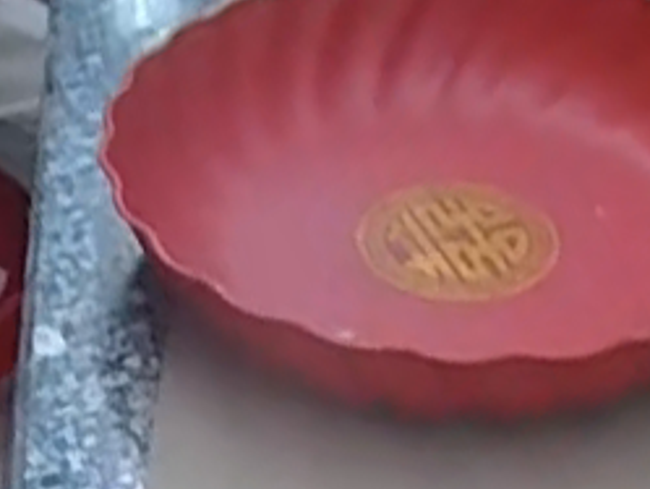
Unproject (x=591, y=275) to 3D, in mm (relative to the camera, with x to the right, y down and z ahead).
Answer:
(93, 11, 536)

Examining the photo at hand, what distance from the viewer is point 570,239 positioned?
1.825 ft

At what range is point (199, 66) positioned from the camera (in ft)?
1.897

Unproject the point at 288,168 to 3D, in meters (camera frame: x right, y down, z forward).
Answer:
(-0.014, -0.029, 0.583)

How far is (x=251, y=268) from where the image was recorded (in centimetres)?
51.1

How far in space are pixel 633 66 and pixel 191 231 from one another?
0.219 metres

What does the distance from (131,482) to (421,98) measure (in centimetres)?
23.7

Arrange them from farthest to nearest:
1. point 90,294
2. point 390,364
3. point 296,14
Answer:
point 296,14 → point 90,294 → point 390,364

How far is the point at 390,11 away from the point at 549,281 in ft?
0.514

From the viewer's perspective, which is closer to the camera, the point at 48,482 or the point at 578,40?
the point at 48,482

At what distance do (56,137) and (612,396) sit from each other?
26.6cm

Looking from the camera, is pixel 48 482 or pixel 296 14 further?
pixel 296 14

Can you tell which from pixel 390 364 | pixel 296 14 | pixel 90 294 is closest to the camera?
pixel 390 364

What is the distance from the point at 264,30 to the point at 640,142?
154 mm

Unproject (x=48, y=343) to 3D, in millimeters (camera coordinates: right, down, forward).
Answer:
(-94, 34, 514)

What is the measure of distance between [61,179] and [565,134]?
0.203 metres

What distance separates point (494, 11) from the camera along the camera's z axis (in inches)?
25.51

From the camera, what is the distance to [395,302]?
20.50 inches

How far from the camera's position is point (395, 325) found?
0.505 m

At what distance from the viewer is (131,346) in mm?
512

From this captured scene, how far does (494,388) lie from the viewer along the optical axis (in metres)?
0.445

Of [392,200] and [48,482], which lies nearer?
[48,482]

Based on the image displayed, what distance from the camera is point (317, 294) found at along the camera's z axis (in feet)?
1.676
